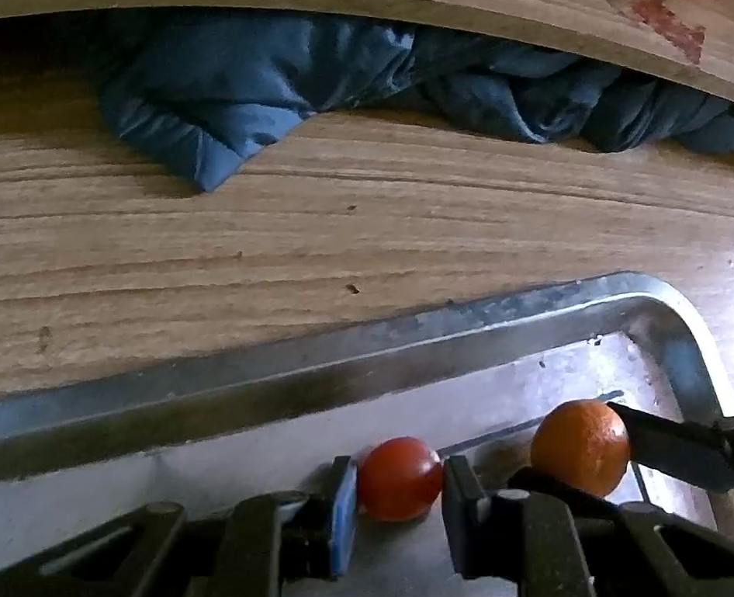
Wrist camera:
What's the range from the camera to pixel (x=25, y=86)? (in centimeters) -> ~16.9 centimeters
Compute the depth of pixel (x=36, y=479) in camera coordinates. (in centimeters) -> ~13.2 centimeters
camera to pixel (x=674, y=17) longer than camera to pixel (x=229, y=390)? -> yes
